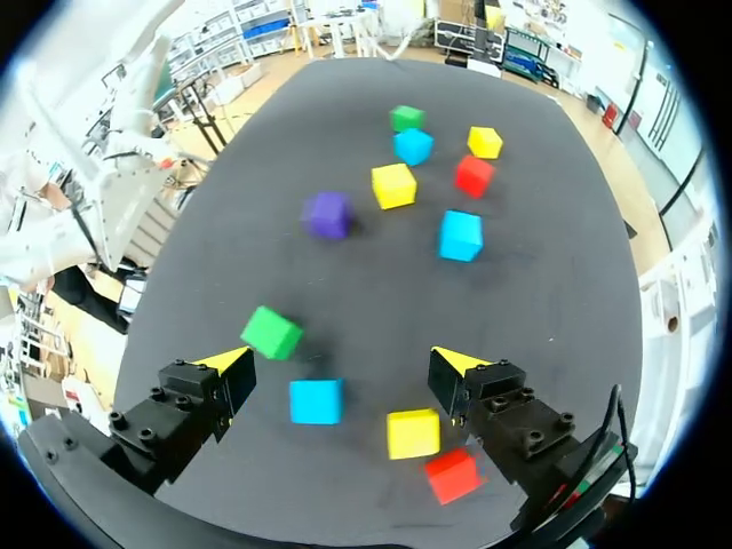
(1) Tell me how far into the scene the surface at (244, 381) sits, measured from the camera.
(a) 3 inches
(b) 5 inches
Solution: a
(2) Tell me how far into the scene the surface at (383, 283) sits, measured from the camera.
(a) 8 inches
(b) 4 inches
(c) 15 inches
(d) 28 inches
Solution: a
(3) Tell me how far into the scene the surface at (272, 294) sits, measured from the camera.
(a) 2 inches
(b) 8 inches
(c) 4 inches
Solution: b
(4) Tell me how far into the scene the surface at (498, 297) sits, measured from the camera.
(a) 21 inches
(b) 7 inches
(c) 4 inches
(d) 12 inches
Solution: b
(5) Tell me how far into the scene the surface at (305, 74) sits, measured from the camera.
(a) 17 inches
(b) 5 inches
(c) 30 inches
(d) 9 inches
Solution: a
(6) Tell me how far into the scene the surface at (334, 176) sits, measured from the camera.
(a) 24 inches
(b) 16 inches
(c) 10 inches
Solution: c
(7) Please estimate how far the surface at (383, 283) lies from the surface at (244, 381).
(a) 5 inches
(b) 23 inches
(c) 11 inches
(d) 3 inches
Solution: a
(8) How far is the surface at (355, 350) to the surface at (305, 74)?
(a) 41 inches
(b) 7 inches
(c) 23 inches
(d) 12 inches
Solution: c
